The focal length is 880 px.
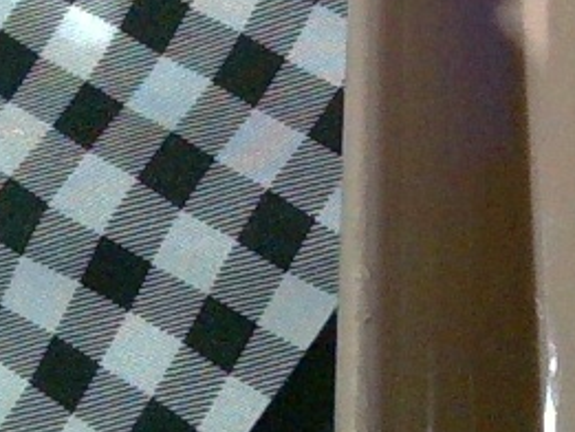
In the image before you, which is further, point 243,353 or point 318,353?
point 243,353

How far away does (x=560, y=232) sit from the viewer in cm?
8.7

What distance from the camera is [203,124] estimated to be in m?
0.150

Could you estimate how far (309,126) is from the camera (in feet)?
0.476

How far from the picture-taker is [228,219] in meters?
0.148

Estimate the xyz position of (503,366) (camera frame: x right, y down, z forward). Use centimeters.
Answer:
(2.2, 1.5, 8.7)

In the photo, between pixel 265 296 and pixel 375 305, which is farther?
pixel 265 296

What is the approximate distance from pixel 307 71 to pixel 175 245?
36 millimetres

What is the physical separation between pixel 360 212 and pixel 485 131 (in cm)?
2.2

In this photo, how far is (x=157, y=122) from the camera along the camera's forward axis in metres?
0.152

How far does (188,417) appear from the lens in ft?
0.495

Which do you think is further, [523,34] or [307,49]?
[307,49]

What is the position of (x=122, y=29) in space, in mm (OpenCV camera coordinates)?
(-29, -33, 155)

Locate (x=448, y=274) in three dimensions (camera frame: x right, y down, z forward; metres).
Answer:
(0.016, 0.006, 0.088)

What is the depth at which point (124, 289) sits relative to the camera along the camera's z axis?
0.504ft

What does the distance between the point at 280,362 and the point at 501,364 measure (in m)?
0.064

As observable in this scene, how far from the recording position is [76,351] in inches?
6.16

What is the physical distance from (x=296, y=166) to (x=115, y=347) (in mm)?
43

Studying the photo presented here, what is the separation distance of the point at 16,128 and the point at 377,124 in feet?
0.324

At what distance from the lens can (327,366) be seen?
0.084 meters
